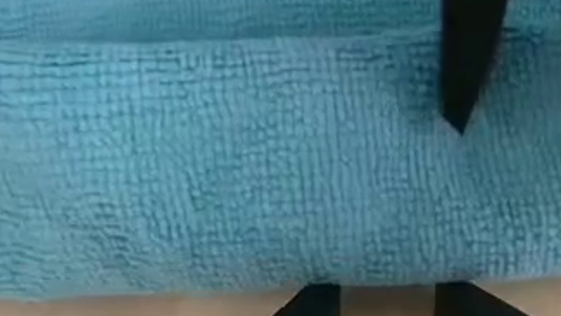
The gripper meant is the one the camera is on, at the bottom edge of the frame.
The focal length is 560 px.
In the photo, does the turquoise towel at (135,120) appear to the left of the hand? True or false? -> true
